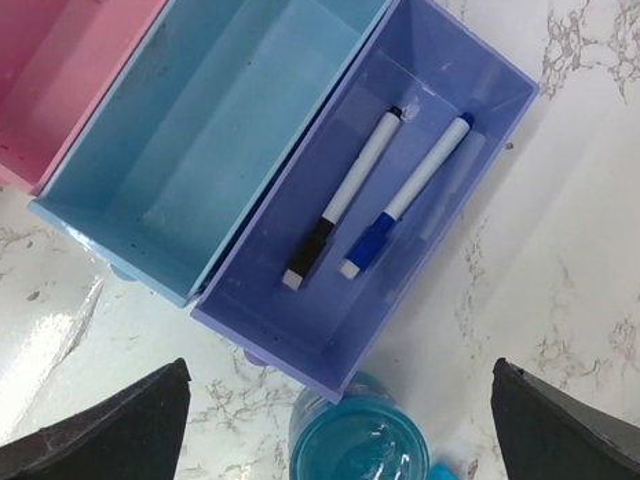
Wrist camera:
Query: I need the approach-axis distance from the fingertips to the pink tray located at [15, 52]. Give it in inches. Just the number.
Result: 7.3
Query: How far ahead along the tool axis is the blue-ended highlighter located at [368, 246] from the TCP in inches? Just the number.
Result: 5.1
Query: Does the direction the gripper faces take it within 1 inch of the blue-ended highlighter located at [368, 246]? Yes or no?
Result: No
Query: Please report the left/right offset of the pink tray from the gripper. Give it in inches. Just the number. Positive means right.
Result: -6.3
